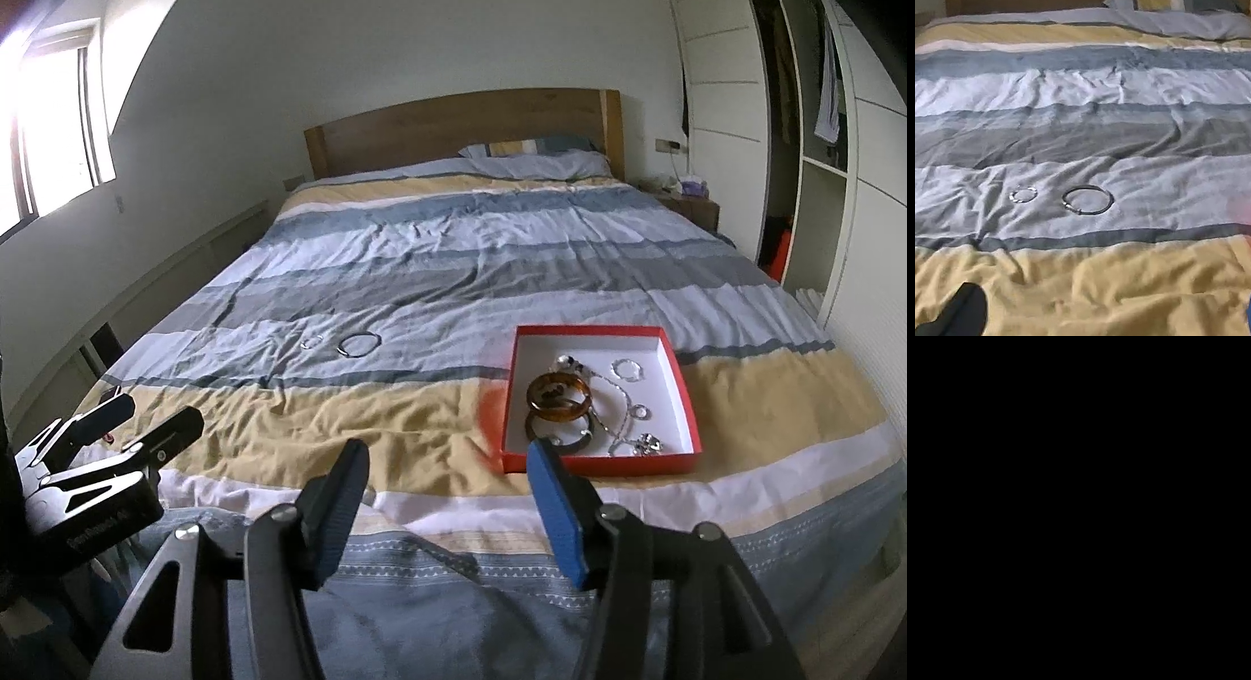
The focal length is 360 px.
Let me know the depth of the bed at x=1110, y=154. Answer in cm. about 60.5 centimetres
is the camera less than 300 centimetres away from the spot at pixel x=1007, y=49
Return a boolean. true
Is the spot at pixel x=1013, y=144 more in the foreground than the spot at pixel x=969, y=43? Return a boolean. true
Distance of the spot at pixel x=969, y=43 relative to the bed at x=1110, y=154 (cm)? about 110.4 centimetres
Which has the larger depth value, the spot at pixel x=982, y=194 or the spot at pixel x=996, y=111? the spot at pixel x=996, y=111
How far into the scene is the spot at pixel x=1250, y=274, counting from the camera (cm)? about 34.9 centimetres
